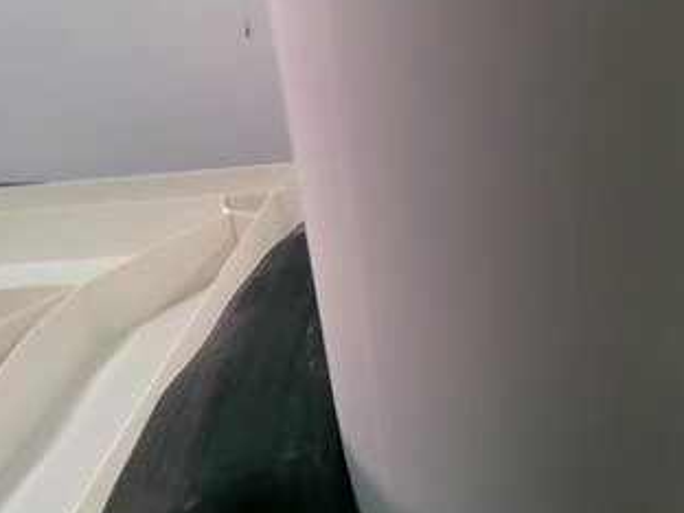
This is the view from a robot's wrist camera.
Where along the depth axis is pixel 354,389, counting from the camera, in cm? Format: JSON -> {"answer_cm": 6.2}
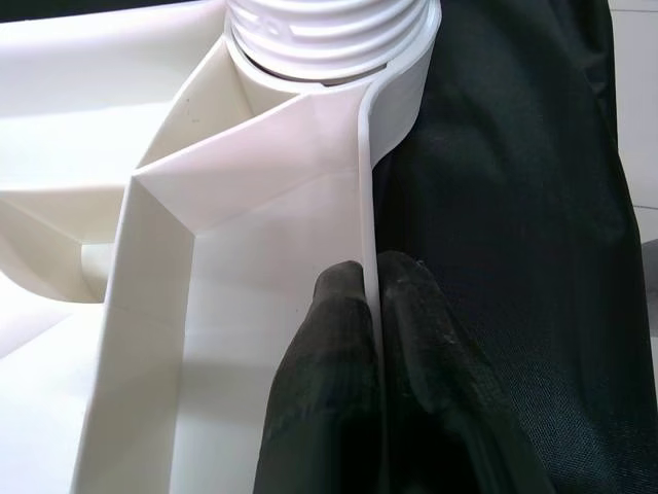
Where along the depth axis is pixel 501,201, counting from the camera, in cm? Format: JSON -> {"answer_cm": 13.2}
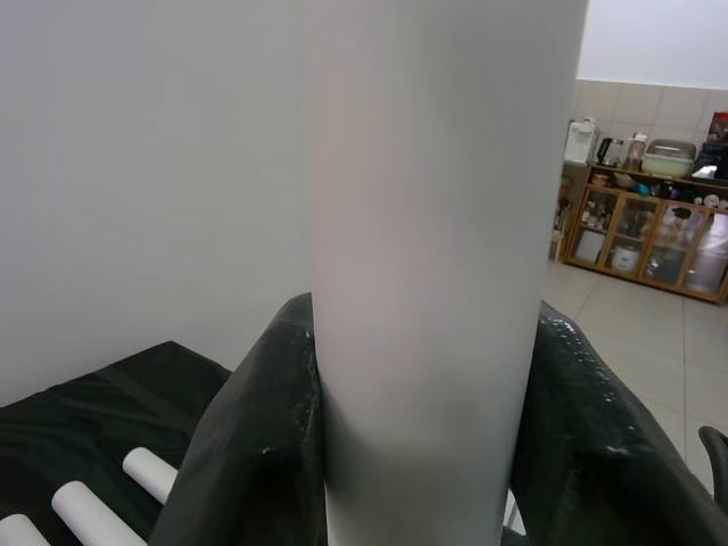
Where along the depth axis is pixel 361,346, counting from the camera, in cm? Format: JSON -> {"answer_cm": 5.9}
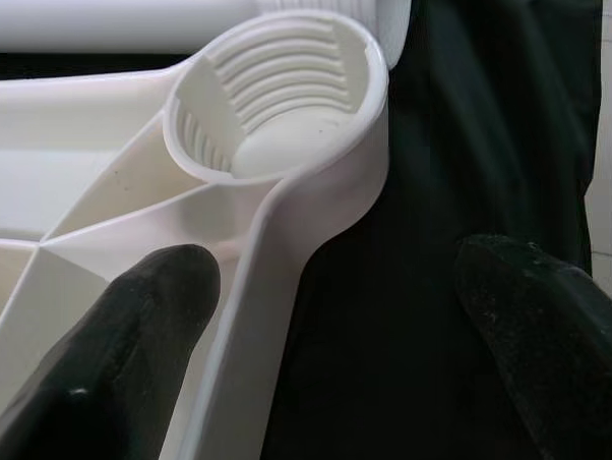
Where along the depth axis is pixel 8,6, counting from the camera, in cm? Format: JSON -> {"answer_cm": 16.2}
